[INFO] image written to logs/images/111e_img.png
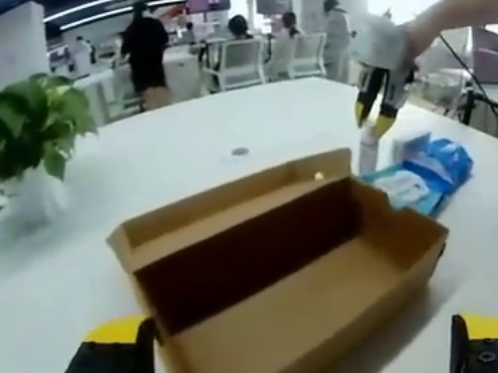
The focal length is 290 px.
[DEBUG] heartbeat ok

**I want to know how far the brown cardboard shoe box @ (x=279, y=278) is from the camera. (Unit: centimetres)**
33.3

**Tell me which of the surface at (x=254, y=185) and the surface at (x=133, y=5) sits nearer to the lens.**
surface at (x=254, y=185)

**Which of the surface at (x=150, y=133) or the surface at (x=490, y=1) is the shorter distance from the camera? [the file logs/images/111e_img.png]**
surface at (x=490, y=1)

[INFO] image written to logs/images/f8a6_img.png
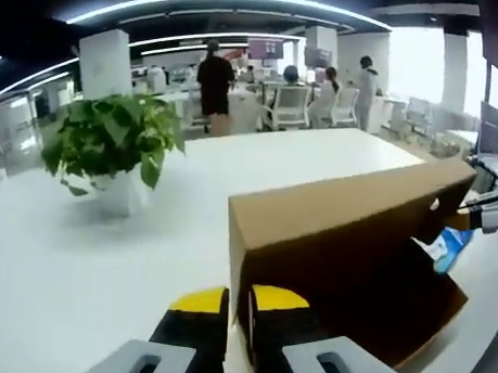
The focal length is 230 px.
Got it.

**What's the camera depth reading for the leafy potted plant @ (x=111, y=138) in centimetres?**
38.0

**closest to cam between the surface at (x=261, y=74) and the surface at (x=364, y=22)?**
surface at (x=261, y=74)

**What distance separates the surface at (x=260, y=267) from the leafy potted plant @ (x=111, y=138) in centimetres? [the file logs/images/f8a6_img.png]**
39.7

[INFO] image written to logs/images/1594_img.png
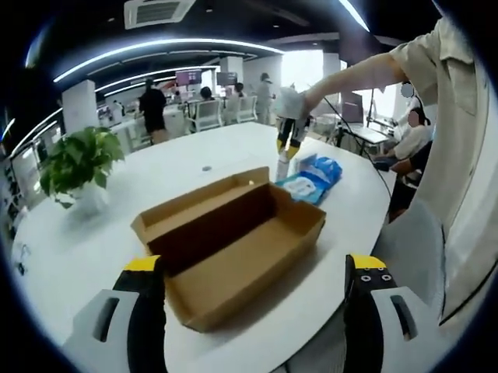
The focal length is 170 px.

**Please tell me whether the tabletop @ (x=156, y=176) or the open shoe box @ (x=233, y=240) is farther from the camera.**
tabletop

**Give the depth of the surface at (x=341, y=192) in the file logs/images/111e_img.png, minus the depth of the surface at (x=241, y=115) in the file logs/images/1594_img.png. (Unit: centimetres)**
-270.4

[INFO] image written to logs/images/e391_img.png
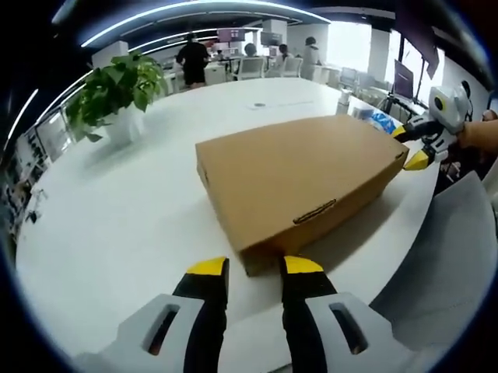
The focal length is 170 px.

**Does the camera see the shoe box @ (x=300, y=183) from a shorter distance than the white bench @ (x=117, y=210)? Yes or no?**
yes

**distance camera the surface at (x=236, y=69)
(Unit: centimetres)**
232.3

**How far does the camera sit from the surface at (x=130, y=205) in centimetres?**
24.2

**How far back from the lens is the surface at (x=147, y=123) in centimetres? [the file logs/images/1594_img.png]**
215.0

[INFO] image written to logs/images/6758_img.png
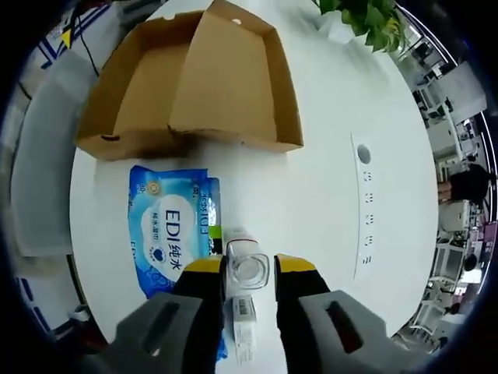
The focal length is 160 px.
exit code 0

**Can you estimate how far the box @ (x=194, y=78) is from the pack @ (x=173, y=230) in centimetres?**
17.9

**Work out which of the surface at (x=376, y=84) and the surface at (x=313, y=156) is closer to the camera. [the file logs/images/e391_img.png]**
surface at (x=313, y=156)

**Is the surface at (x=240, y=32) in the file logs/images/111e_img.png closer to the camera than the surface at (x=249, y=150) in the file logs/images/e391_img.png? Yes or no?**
no

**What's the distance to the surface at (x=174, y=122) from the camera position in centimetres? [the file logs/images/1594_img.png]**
264.2

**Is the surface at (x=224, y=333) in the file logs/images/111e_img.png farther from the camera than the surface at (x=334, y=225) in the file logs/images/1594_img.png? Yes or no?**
no

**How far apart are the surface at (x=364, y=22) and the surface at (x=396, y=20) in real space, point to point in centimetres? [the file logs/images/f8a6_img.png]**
93.3

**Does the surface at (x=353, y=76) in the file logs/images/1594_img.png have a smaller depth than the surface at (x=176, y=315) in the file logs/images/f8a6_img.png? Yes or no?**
no

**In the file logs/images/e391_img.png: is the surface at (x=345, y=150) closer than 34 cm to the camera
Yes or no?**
yes

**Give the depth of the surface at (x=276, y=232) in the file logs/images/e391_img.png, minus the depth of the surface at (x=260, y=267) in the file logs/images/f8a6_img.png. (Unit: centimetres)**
-2.1

